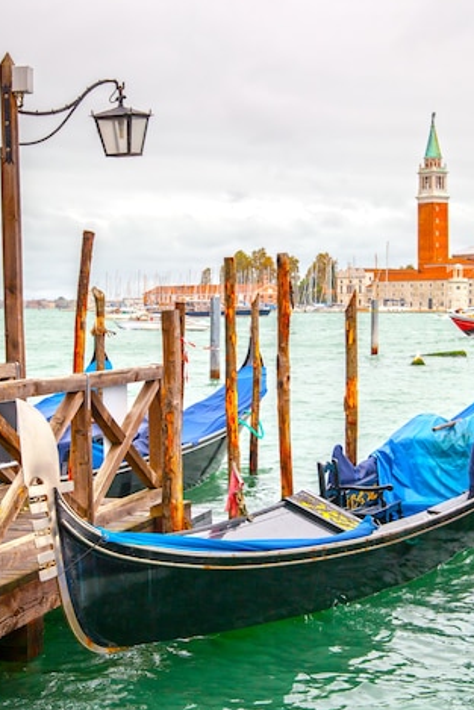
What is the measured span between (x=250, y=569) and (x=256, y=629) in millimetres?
372

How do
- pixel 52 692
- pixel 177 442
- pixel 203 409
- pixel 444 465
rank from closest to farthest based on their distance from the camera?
pixel 52 692, pixel 177 442, pixel 444 465, pixel 203 409

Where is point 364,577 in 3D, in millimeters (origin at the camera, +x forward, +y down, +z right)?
(5139, 1092, 624)

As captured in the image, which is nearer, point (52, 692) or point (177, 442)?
point (52, 692)

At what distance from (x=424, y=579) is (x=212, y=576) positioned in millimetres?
1769

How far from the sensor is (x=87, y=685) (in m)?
4.08

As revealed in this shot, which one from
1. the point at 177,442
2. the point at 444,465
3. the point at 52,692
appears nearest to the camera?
the point at 52,692

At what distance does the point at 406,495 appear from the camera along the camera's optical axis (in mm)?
6181

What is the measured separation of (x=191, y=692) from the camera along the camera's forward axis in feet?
13.3

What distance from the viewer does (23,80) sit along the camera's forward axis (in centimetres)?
485

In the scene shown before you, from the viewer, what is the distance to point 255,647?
455 cm

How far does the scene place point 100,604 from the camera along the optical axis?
394cm

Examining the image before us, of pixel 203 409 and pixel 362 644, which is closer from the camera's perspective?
pixel 362 644

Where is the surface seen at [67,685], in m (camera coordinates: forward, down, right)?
(4.08, 1.28, -0.66)

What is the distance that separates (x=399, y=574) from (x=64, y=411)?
2.14m

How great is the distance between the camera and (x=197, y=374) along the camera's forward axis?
24.9 meters

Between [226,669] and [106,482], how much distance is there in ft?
3.03

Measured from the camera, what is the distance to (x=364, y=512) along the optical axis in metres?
5.82

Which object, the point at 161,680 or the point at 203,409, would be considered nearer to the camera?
the point at 161,680

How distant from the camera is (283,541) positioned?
15.3ft

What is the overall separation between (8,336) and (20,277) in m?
0.29

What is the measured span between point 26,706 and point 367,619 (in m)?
1.78

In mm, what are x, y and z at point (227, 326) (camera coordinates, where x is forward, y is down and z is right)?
(6569, -178, -56)
